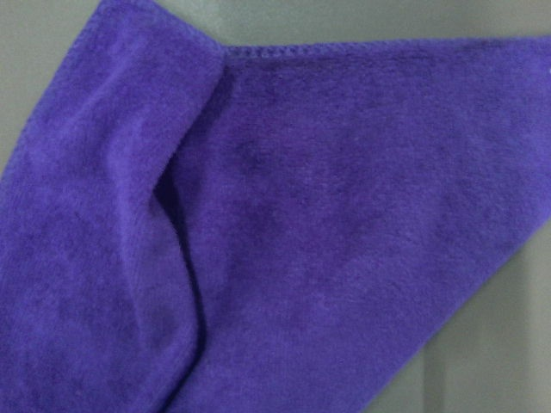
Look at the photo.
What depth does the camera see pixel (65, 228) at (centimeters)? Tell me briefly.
From where the picture was taken, pixel (65, 228) is about 14.9 centimeters away.
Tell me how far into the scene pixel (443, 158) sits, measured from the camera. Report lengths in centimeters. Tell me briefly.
Pixel (443, 158) appears at a camera distance of 14.5 centimeters.
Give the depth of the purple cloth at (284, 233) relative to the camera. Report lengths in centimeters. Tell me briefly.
The depth of the purple cloth at (284, 233) is 14.8 centimeters.
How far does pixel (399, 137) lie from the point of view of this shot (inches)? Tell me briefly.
In camera coordinates, pixel (399, 137) has a depth of 5.8 inches.
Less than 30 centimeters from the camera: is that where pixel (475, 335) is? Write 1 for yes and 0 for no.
1
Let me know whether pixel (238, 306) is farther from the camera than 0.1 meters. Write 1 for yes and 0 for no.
1
